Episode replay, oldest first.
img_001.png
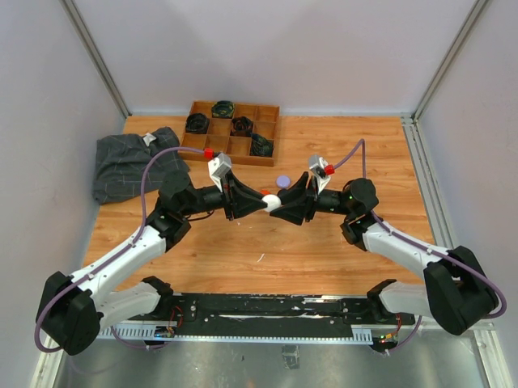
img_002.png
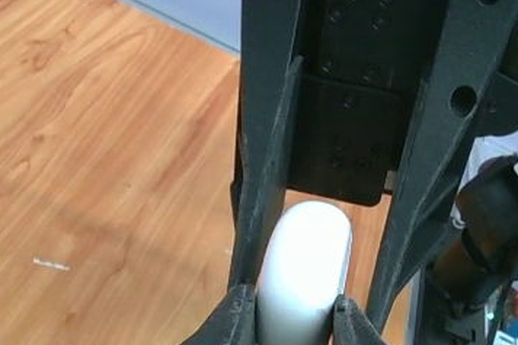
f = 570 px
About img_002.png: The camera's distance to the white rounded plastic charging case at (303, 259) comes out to 14.1 cm.
